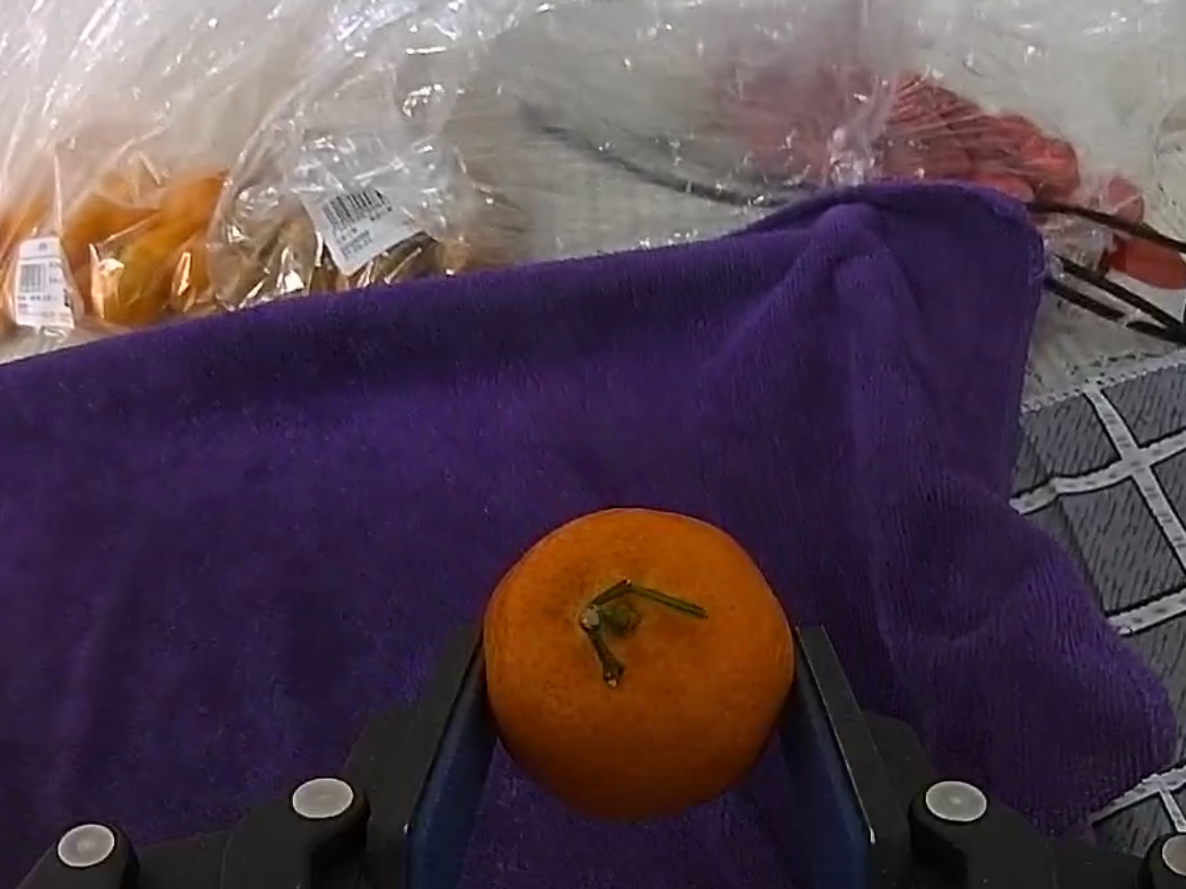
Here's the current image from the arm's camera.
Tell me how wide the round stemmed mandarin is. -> approx. 4.0 centimeters
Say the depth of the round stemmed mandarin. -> approx. 9.4 centimeters
